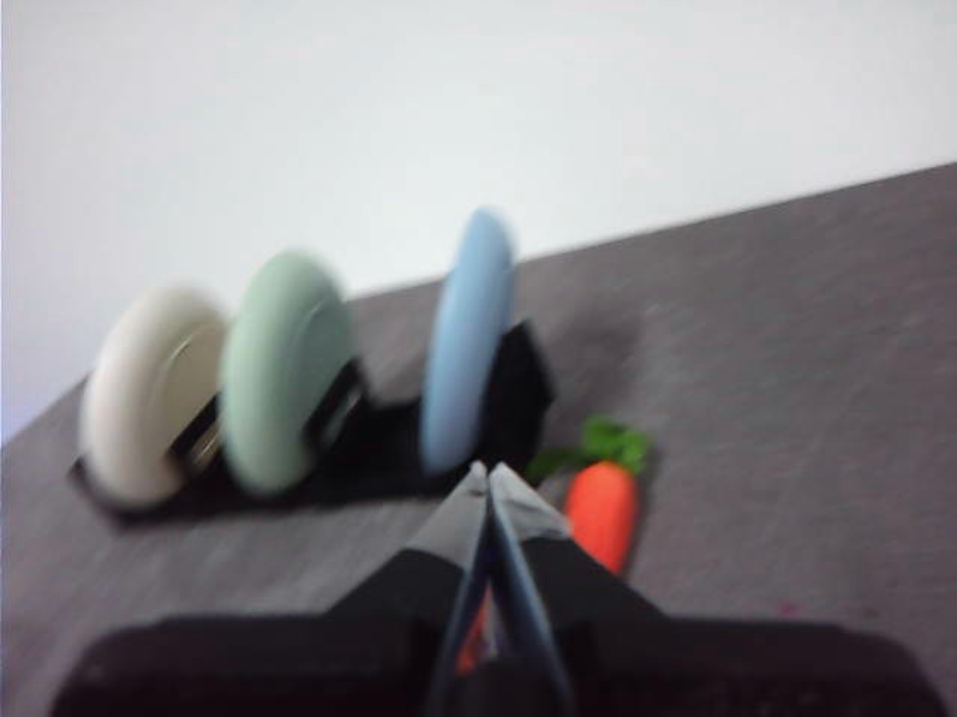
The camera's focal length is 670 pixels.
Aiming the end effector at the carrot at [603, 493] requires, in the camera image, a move down.
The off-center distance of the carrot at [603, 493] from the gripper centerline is 0.068 meters to the right.
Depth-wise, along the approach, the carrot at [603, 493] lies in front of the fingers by 0.232 meters.
